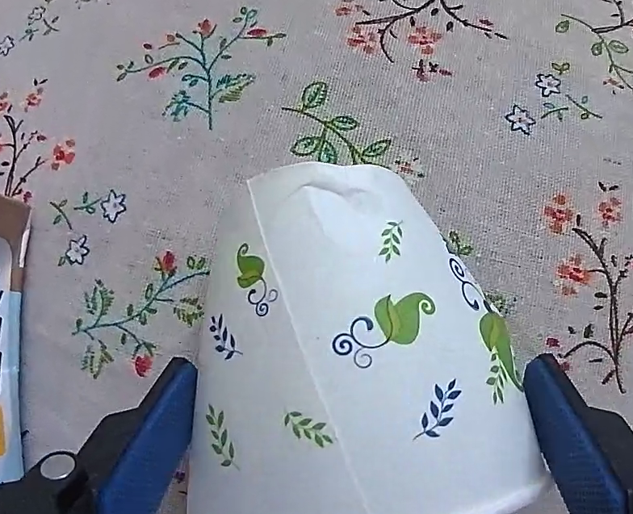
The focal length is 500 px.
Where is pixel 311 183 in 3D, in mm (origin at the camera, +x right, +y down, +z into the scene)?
(-1, -16, 108)

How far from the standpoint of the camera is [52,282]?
14.1cm

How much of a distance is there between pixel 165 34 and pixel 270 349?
0.120 metres

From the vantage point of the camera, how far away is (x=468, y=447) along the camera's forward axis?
3.39 inches

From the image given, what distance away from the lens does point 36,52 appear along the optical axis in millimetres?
161

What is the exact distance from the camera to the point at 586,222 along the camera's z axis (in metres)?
0.130

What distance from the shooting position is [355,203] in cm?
10.7

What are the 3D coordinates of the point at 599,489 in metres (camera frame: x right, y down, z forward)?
(0.047, 0.041, 0.069)

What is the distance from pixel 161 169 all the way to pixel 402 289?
3.37 inches

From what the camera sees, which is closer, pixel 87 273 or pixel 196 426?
pixel 196 426

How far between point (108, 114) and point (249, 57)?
51 mm

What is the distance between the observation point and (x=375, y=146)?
0.459ft

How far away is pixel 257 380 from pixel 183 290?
51 mm

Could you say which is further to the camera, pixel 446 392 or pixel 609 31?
pixel 609 31

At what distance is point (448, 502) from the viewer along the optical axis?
8.1cm

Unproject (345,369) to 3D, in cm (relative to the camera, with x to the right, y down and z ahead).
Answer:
(0.5, 2.1, 9.1)

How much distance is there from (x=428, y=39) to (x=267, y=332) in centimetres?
10.7

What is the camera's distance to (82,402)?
0.133 m

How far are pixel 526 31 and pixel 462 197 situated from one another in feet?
0.217

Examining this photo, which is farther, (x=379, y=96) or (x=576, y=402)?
(x=379, y=96)

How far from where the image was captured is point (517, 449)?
0.294 ft
